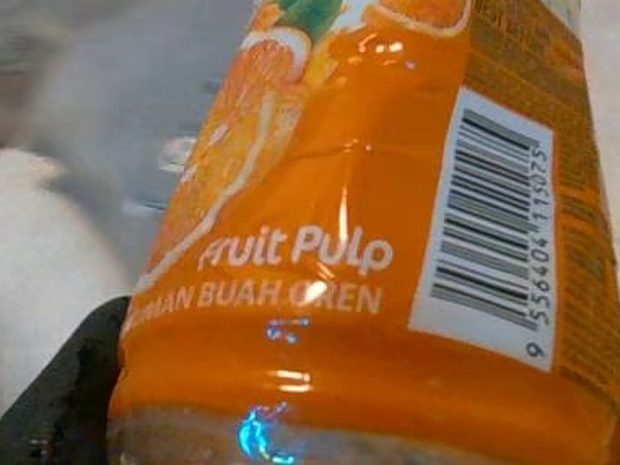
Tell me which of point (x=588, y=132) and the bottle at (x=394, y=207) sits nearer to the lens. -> The bottle at (x=394, y=207).
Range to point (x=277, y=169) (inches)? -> Around 2.7 in.
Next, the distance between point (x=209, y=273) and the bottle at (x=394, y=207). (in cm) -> Around 1.9 cm.
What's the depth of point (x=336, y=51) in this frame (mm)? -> Around 77 mm.
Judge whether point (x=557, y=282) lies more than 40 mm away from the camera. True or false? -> True.
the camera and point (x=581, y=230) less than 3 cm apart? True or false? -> False.
